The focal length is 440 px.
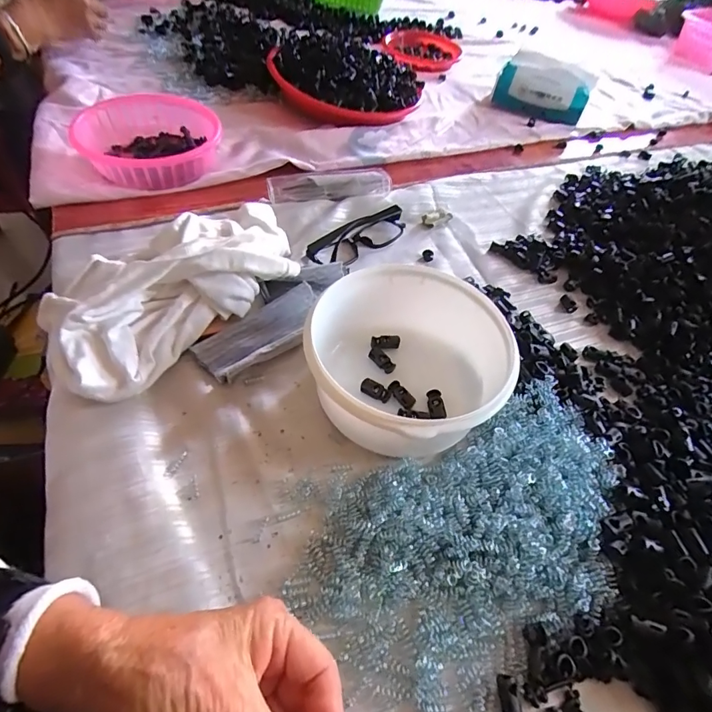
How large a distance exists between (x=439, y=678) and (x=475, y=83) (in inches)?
42.37

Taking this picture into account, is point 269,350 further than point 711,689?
Yes

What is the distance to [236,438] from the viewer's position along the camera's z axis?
1.149 ft

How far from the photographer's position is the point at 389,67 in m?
0.728

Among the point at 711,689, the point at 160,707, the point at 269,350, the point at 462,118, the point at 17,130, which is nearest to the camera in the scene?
the point at 160,707

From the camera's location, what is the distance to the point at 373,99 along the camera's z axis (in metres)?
0.720

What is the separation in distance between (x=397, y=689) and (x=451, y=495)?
4.79 inches

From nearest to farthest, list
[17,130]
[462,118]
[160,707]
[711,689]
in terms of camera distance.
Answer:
[160,707]
[711,689]
[17,130]
[462,118]

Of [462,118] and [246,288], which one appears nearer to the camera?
[246,288]

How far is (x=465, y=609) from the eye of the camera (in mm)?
285

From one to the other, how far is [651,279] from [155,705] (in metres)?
0.544

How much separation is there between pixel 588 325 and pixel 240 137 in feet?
1.880

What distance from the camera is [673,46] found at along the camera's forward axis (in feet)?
3.750

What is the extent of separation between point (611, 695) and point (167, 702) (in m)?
0.260

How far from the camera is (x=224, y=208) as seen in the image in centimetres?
55.0

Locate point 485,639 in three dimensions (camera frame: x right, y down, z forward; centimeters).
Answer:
(8.2, 18.0, 27.8)

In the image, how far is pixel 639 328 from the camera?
1.474ft

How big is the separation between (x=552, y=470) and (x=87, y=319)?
1.260 feet

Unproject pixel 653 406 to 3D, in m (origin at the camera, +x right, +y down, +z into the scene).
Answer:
(0.268, 0.045, 0.395)

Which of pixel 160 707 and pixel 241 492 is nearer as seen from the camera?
pixel 160 707

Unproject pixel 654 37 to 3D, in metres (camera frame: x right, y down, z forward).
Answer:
(0.807, -0.861, 1.184)

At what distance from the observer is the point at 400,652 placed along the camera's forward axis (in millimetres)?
270

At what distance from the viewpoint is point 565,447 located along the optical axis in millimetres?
341
